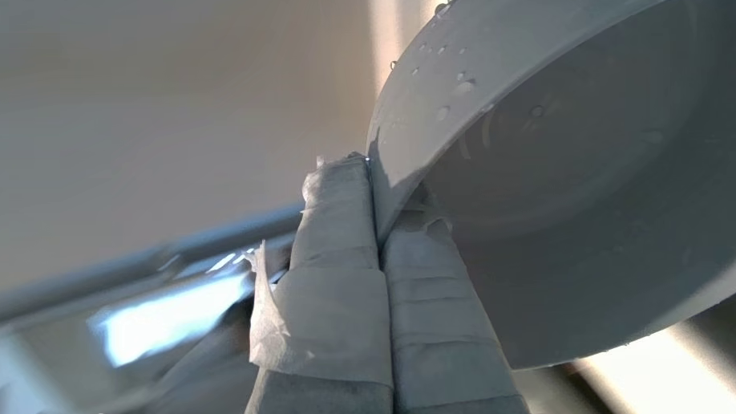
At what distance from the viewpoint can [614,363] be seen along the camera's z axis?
375mm

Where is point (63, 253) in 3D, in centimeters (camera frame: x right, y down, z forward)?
(-32.5, 4.9, 52.2)

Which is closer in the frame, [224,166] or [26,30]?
[26,30]

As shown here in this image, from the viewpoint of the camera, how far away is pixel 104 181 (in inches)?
19.48

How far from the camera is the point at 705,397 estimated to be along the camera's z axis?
1.004 ft

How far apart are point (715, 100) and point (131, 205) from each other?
50.8 cm

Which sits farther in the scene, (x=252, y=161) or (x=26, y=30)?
(x=252, y=161)

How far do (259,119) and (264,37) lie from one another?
0.085m

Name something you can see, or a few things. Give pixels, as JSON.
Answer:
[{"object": "wet bowl", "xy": [604, 153]}]

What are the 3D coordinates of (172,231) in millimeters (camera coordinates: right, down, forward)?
(-221, 27, 565)

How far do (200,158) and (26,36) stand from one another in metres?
0.188

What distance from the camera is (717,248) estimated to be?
0.159m

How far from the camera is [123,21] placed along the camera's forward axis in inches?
16.46

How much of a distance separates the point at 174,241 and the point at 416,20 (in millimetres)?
352

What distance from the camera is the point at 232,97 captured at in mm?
498

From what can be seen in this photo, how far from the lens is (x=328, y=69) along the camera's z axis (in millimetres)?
522

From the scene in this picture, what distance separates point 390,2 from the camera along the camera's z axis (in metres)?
0.491
